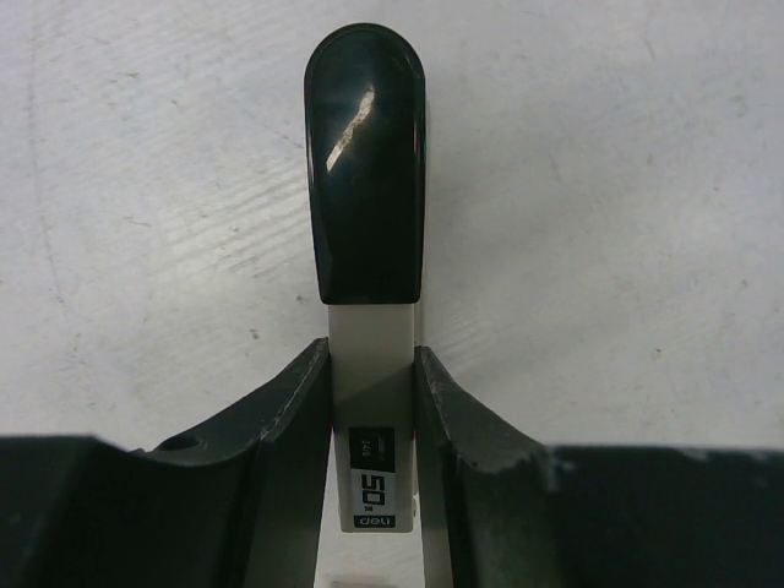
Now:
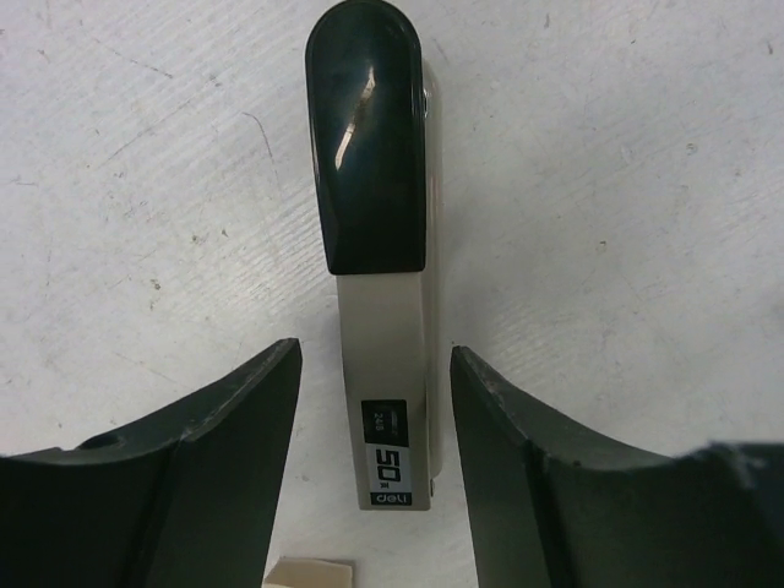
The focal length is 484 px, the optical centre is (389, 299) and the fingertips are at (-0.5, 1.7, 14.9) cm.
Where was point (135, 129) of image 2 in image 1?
[257, 189]
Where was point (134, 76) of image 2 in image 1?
[264, 141]
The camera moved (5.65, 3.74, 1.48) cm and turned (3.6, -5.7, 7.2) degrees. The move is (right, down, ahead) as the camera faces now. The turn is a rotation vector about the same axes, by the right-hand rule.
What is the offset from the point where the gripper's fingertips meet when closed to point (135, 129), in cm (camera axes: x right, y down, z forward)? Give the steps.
Match in image 1: (257, 189)
Lens distortion: small
Corrected for the turn = (257, 189) rotated by (-3.6, 5.7, -7.2) degrees = (298, 236)
Shift in x = 298 - 135 = 163 px
Pixels from centre = 298 - 389 = -91 px
Depth = (focal length × move right - pixels from centre × move ahead) / shift = (484 × 5.65 - (-91) × 1.48) / 163 = (2734.6 - (-134.68)) / 163 = 2869.28 / 163 = 17.6 cm
Right of the camera = (x - centre x) × depth / focal length = (135 - 389) × 17.6 / 484 = -9.2 cm
Down from the camera = (y - centre y) × depth / focal length = (129 - 299) × 17.6 / 484 = -6.2 cm
Offset = (right, down, depth) - fingertips = (-9.2, -6.2, 17.6) - (-0.5, 1.7, 14.9) = (-8.7, -7.9, 2.7) cm
Between the fingers? no
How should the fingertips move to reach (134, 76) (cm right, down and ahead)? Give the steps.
Match in image 1: (264, 141)
Lens distortion: small
Corrected for the turn = (264, 141) rotated by (-3.6, 5.7, -7.2) degrees = (300, 190)
Shift in x = 300 - 134 = 166 px
Pixels from centre = 300 - 389 = -89 px
Depth = (focal length × move right - pixels from centre × move ahead) / shift = (484 × 5.65 - (-89) × 1.48) / 166 = (2734.6 - (-131.72)) / 166 = 2866.32 / 166 = 17.3 cm
Right of the camera ≈ -9.3 cm
Down from the camera ≈ -8.0 cm
Offset = (right, down, depth) - fingertips = (-9.3, -8.0, 17.3) - (-0.5, 1.7, 14.9) = (-8.8, -9.7, 2.4) cm
Between the fingers? no
